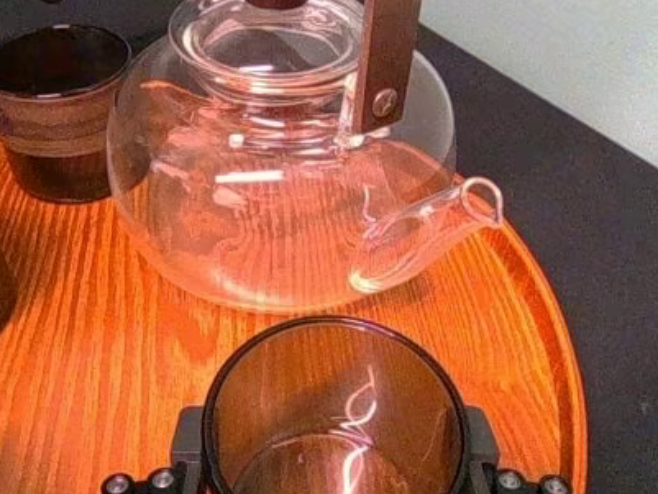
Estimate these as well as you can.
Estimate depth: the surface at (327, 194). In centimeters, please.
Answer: Roughly 21.9 centimeters from the viewpoint.
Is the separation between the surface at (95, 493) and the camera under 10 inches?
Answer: yep
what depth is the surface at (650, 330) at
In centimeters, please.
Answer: I'd say 26.9 centimeters.
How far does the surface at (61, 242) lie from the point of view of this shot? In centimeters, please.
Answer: Close to 28.6 centimeters.
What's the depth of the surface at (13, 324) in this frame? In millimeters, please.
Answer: 252 millimeters.
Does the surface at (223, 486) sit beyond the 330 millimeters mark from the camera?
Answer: nope
